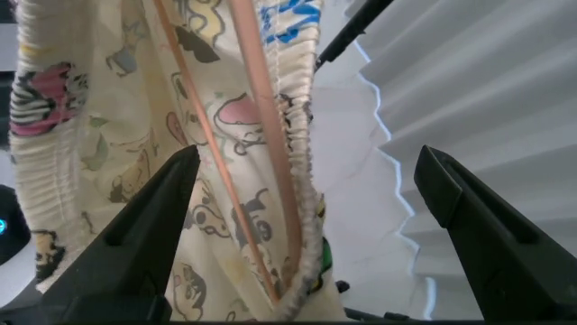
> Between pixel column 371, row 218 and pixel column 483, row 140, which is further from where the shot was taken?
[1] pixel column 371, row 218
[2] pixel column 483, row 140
1
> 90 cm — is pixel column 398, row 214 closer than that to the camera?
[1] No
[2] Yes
1
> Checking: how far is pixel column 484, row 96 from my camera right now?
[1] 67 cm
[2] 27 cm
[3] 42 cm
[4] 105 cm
4
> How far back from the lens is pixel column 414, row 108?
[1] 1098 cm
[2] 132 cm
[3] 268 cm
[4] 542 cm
2
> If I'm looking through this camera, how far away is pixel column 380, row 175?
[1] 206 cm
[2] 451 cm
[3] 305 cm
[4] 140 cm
4
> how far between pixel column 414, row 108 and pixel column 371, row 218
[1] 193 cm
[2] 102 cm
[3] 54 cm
3
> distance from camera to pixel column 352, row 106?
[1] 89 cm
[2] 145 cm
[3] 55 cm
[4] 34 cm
2
